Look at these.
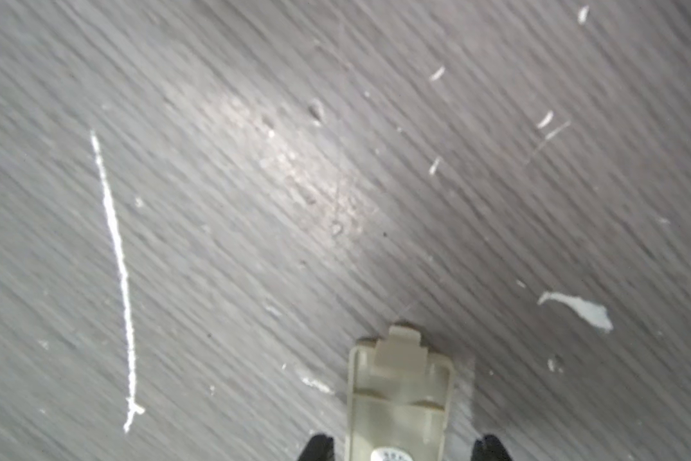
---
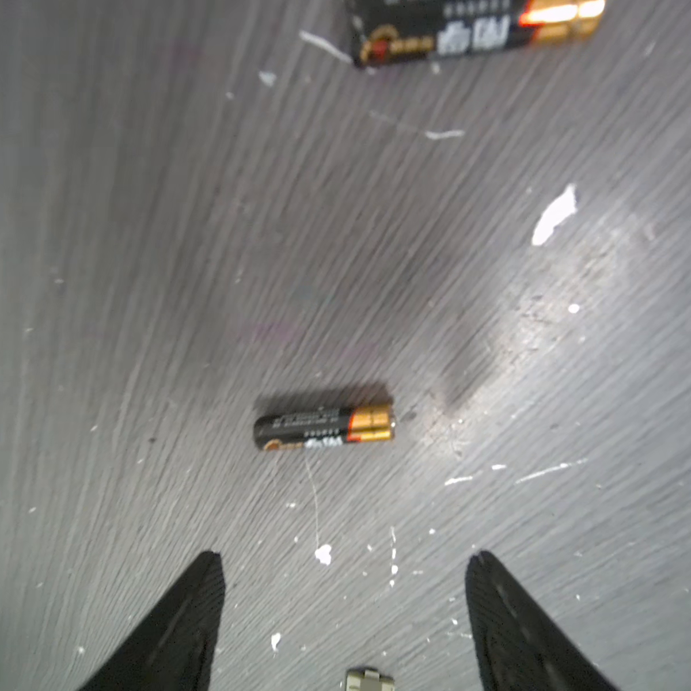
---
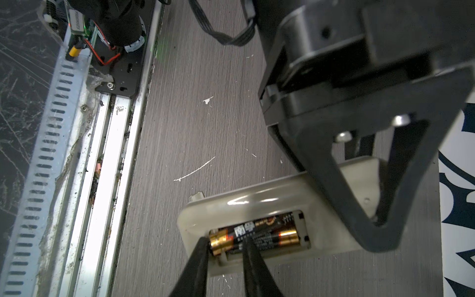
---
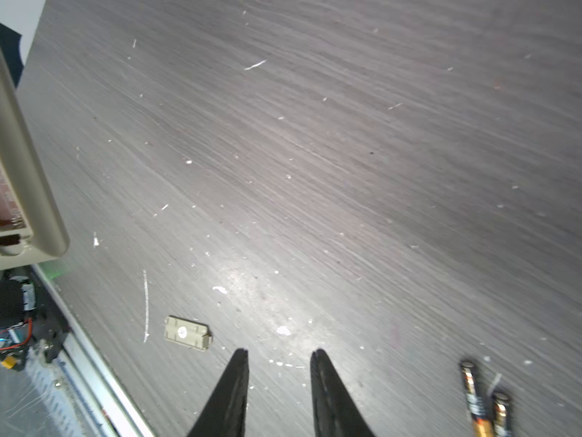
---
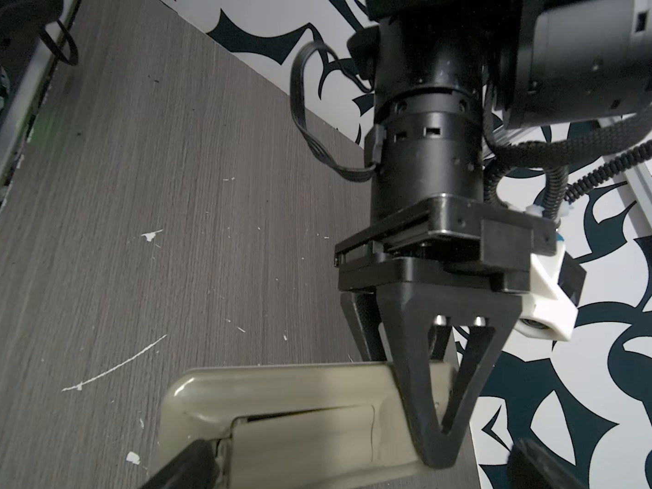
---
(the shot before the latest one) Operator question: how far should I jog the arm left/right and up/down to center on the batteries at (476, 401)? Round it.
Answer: right: 13 centimeters, down: 9 centimeters
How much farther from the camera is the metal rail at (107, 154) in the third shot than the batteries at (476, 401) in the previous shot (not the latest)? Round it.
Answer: 10 centimeters
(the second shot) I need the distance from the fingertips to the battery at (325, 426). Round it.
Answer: 4 centimeters
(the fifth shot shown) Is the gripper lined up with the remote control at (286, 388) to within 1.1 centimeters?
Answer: no
